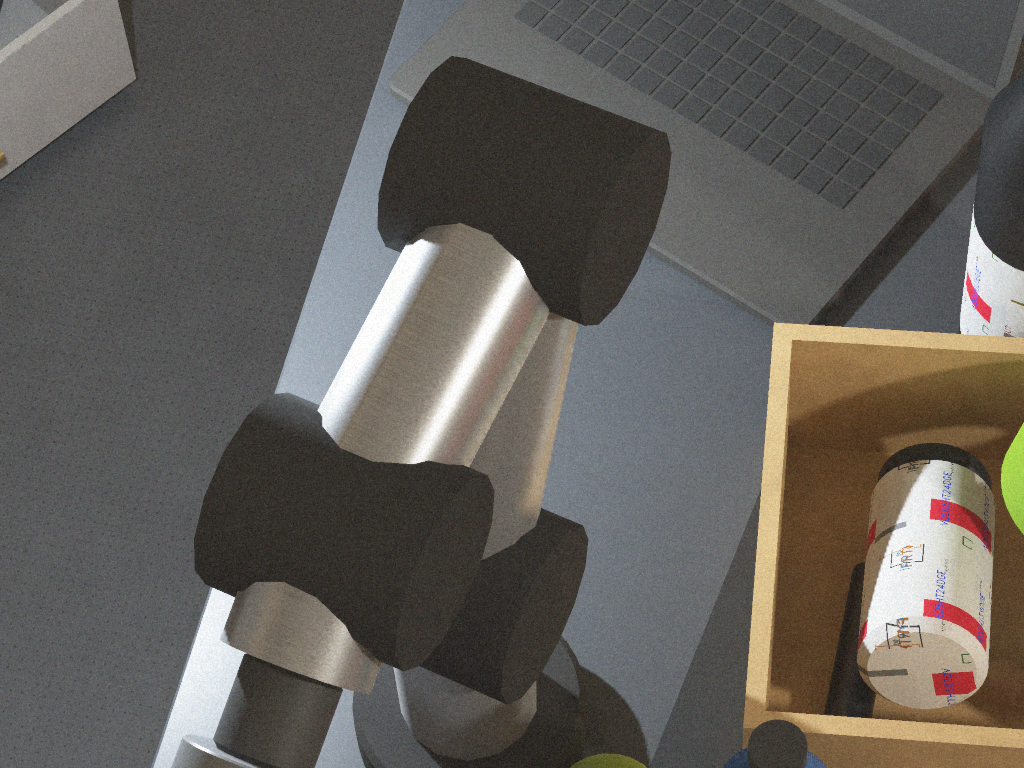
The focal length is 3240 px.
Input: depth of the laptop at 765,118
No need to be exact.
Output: approximately 2.1 m
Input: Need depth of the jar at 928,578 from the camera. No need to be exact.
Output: approximately 1.8 m
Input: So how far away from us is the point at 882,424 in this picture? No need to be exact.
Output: approximately 1.9 m
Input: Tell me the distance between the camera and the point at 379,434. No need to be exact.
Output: approximately 1.5 m
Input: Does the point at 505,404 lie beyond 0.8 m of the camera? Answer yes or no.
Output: yes
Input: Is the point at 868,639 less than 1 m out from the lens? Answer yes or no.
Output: no
